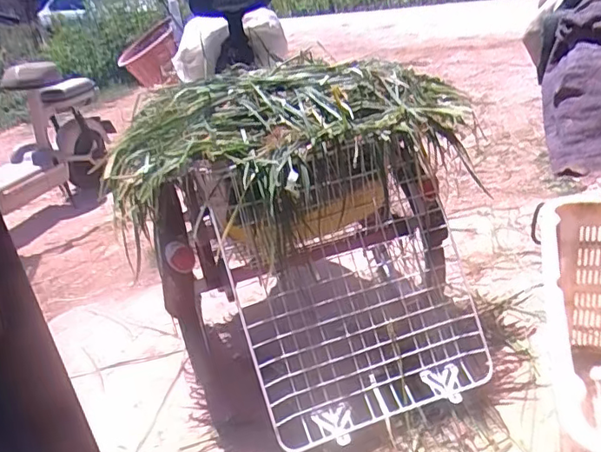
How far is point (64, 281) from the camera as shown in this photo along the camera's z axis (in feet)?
6.404

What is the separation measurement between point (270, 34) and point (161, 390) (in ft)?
3.025

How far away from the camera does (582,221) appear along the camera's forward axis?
44.02 inches

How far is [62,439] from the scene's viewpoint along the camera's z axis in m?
0.317

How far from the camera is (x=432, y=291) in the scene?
1.054 metres

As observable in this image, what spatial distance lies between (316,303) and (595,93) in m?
1.872

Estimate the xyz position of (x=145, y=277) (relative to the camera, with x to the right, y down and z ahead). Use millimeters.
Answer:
(-523, 174, 1824)

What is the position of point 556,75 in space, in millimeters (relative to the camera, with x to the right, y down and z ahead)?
(1178, -694, 2490)

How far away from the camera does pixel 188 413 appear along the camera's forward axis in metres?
1.220

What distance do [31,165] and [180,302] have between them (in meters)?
1.810

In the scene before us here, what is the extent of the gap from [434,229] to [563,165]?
56.60 inches

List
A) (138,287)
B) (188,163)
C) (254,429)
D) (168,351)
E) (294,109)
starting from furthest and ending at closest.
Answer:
1. (138,287)
2. (168,351)
3. (254,429)
4. (294,109)
5. (188,163)

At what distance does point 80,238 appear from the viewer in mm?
2200

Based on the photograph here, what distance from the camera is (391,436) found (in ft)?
3.531

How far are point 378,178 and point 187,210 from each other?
377 mm

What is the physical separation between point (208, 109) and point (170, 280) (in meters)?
0.331

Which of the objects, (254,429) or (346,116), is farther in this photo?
(254,429)

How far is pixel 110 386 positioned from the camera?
1.331m

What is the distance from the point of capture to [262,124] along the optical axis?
39.59 inches

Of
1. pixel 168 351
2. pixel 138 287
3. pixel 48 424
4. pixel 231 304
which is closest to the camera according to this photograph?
pixel 48 424

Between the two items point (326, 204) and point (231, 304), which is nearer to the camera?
point (326, 204)

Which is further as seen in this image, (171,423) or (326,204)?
(171,423)

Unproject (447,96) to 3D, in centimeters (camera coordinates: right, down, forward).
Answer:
(31.0, -27.2, 113.9)
